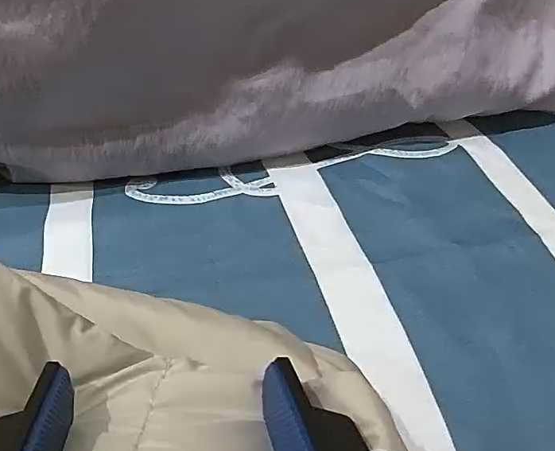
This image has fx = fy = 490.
Work out how far the striped cover at <525, 294> is from the camera's viewpoint. Give it in metres.

Around 0.207 metres.

Judging from the image, how far is pixel <523, 286> from the striped cover at <525, 294>? Give it in metres.

Around 0.005 metres.

Is pixel <205, 43> or is pixel <545, 62> the farther one from the camera?

Pixel <545, 62>.

Who's closer to the camera, pixel <407, 203> or pixel <544, 92>?

Pixel <407, 203>.

Give the depth of pixel <523, 286> relative to the camera. Give it in metres.

Around 0.210 metres.

Okay, pixel <253, 69> versus pixel <45, 7>: which one's closer to the camera?

Pixel <45, 7>.

how far apart pixel <45, 7> and pixel <253, 69>
Give it in metres.

Around 0.112 metres.

